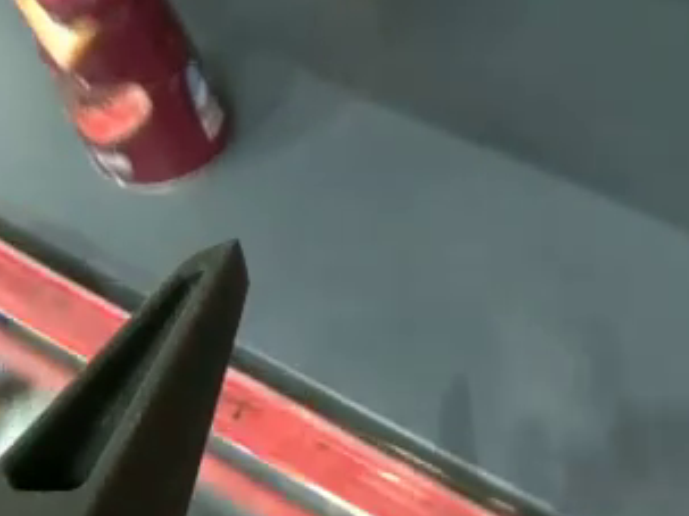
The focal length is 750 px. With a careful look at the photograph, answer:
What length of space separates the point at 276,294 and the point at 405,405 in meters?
0.077

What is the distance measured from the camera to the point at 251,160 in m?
0.368

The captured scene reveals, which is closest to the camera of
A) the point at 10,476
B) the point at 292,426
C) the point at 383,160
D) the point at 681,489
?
the point at 10,476

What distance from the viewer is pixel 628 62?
0.365 meters

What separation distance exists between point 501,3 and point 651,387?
0.758 ft

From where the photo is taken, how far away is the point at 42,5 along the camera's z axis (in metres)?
0.294

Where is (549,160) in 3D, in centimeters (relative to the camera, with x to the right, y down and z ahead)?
(9.7, -4.6, 34.1)

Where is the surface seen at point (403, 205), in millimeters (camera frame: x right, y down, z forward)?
(28, -23, 340)

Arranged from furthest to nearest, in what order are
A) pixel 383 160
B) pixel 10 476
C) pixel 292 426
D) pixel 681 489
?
pixel 383 160 → pixel 292 426 → pixel 681 489 → pixel 10 476

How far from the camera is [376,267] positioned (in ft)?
1.067

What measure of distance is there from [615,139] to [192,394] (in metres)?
0.290

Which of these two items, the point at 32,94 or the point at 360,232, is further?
the point at 32,94

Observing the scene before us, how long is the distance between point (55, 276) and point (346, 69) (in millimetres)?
169

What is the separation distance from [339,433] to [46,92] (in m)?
0.246

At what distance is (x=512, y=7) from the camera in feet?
1.303

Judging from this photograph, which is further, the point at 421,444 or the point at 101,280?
the point at 101,280

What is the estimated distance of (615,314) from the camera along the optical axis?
0.964 feet

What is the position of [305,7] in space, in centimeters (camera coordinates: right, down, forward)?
(-1.8, -13.6, 42.1)

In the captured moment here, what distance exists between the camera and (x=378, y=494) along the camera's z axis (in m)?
0.290

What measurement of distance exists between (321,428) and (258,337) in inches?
1.92

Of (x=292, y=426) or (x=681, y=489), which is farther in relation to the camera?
(x=292, y=426)

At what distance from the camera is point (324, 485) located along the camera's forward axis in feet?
1.012

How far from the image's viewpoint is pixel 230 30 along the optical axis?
420 mm
